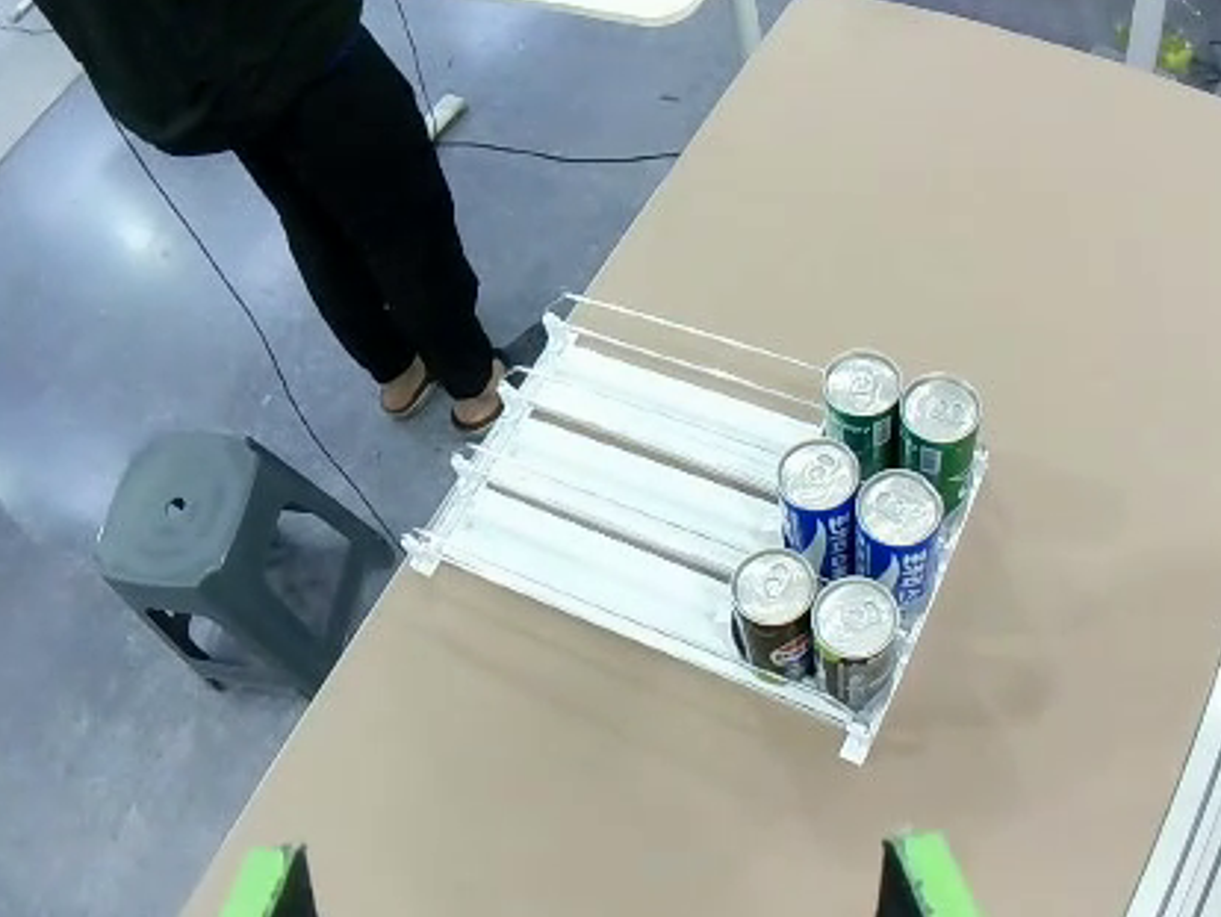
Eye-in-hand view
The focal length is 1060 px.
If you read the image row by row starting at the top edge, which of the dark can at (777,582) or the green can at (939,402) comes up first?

The green can

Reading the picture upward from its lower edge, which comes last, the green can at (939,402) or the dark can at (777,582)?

The green can

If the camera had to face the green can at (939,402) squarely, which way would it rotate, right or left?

Right

